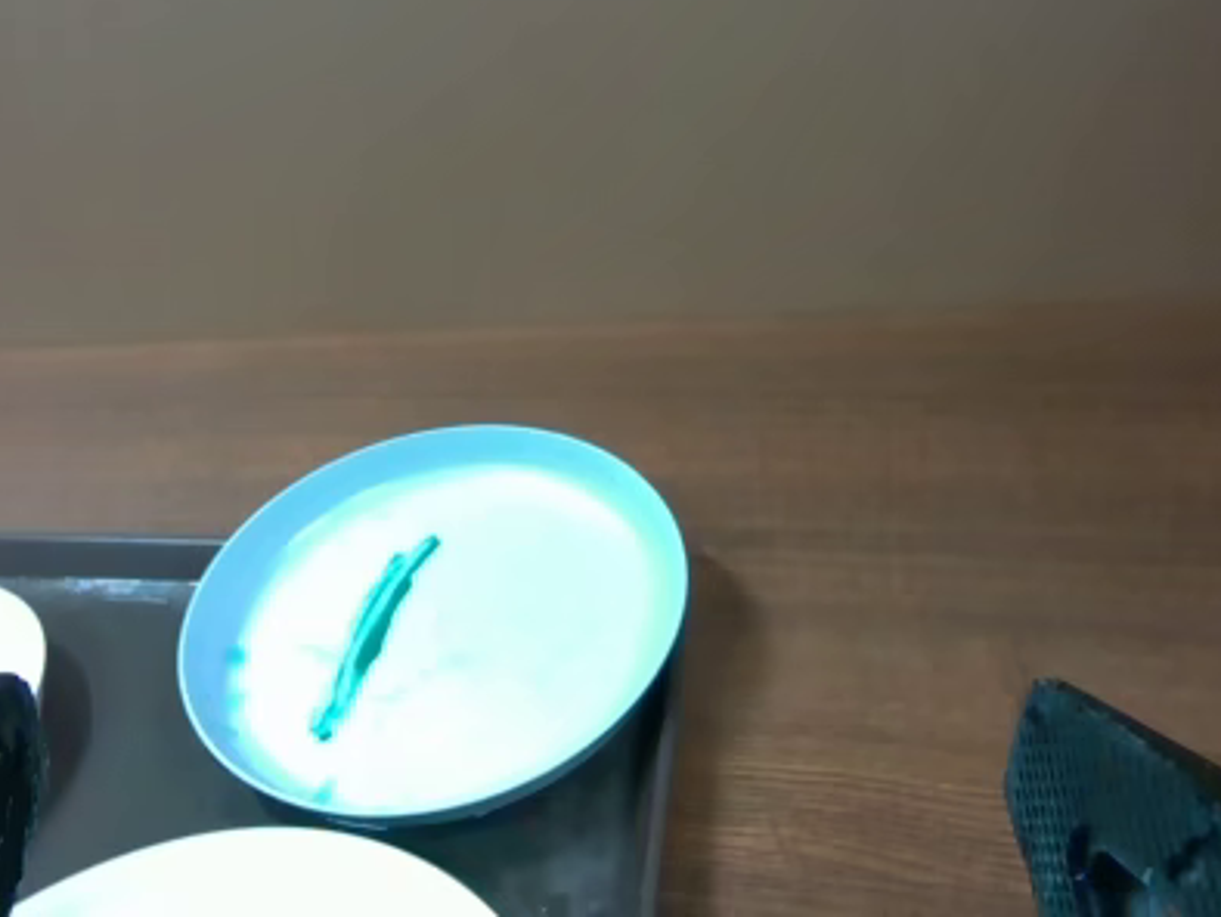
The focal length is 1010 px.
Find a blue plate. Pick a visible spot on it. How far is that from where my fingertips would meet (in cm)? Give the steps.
Where the fingertips would meet: pixel (525, 724), depth ≈ 9.5 cm
Blue plate: pixel (429, 636), depth ≈ 36.6 cm
Forward = object depth − fingertip depth = 36.6 − 9.5 = 27.1 cm
Right of the fingertips ≈ -3.5 cm
Down from the fingertips ≈ 6.8 cm
Straight-line distance = √(forward² + right² + down²) = √(27.1² + (-3.5)² + 6.8²) = 28.2 cm
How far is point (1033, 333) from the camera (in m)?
0.549
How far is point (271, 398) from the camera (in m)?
0.603
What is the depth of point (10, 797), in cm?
8.9
